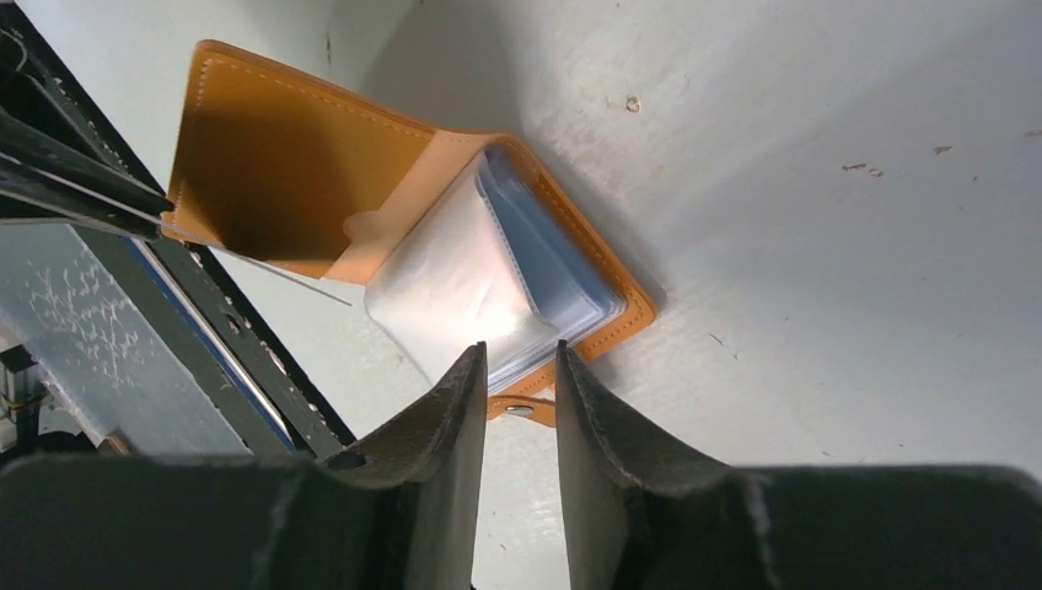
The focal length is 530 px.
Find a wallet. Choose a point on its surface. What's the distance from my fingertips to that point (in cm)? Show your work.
Where the fingertips would meet: pixel (519, 355), depth ≈ 14.9 cm
Wallet: pixel (388, 203), depth ≈ 17.2 cm
Ahead = object depth - fingertip depth = 17.2 - 14.9 = 2.3 cm
Right of the fingertips ≈ -4.3 cm
Down from the fingertips ≈ -4.7 cm
Straight-line distance = √(ahead² + right² + down²) = √(2.3² + (-4.3)² + (-4.7)²) = 6.8 cm
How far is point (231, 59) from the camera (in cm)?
11.8
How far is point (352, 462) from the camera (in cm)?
7.1
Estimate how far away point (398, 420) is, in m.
0.092
